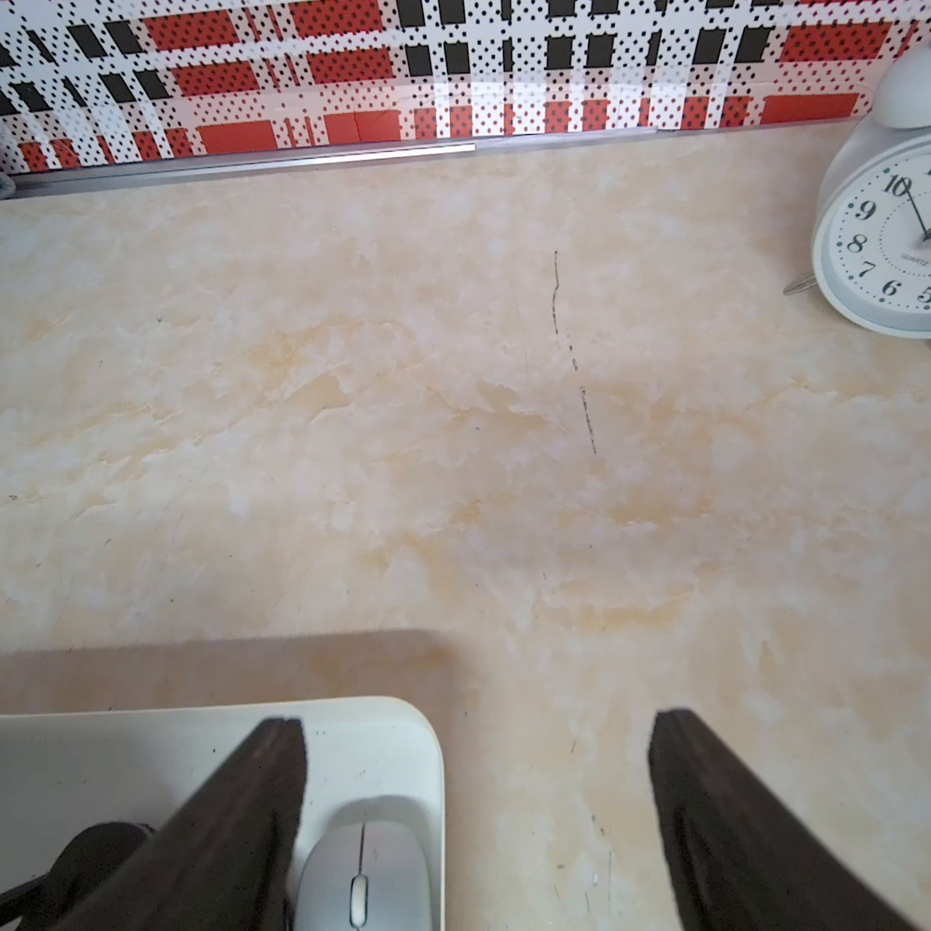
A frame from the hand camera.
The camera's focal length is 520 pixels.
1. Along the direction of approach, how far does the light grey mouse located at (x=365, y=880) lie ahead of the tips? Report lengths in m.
roughly 0.056 m
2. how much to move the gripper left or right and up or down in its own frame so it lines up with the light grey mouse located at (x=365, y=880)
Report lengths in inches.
left 1.7 in; down 5.9 in
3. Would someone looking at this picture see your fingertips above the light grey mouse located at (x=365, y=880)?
yes
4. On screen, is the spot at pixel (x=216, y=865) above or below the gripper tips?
below
